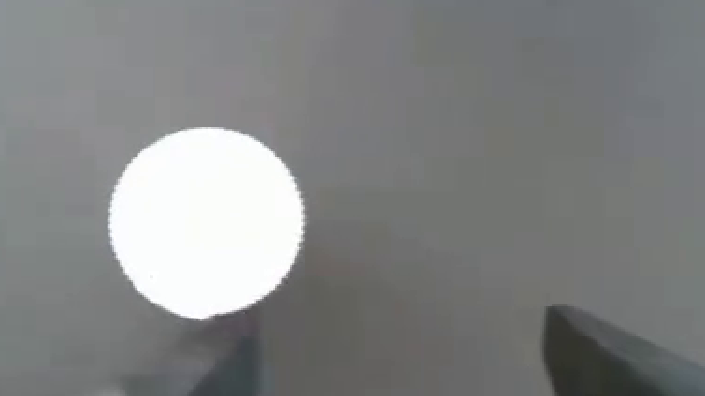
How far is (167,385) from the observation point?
7.1 cm

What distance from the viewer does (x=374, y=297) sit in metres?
0.158

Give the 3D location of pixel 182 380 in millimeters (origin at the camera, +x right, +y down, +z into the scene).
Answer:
(-21, 22, 73)

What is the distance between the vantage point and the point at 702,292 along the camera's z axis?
17.1cm

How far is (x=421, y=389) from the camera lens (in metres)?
0.157

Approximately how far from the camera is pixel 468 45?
6.56 inches

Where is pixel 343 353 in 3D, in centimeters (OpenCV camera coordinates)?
(-0.2, 4.1, 15.5)

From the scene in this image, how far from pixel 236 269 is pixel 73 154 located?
3.05 inches

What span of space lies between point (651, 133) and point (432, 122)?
63mm

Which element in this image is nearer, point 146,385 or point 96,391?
point 146,385

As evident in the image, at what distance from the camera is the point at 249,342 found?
0.093m

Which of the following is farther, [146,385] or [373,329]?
[373,329]

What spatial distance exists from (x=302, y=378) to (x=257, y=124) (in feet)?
0.218

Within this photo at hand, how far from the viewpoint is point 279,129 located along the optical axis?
158 millimetres

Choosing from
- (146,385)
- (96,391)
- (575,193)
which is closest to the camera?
(146,385)

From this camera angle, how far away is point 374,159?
0.161 m

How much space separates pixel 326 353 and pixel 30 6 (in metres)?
0.115

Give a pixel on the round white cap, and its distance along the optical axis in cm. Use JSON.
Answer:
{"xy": [206, 225], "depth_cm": 9.6}
